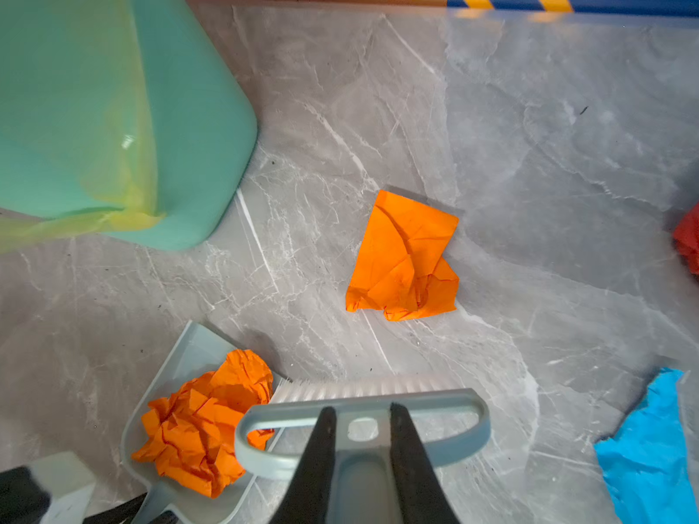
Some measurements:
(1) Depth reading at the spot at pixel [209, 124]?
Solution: 0.262 meters
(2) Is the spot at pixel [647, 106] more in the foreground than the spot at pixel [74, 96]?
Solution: No
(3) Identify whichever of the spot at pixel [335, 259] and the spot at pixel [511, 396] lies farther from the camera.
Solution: The spot at pixel [335, 259]
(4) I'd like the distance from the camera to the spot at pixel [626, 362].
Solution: 0.215 meters
